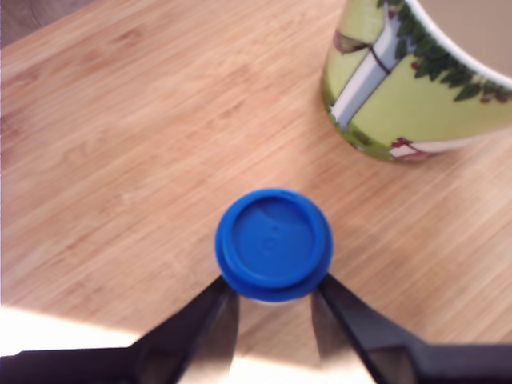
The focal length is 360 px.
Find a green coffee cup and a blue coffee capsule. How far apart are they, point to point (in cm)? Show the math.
Green coffee cup: pixel (416, 88), depth ≈ 10.3 cm
Blue coffee capsule: pixel (274, 244), depth ≈ 9.9 cm
Offset in the image plane ≈ 6.0 cm
Depth offset = 10.3 − 9.9 = 0.4 cm
Total distance = √(offset in the image plane² + depth offset²) = √(6.0² + 0.4²) = 6.0 cm
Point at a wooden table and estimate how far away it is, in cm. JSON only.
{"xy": [120, 159], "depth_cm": 15.1}
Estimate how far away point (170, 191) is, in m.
0.151
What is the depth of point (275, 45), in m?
0.169
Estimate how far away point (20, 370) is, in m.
0.055
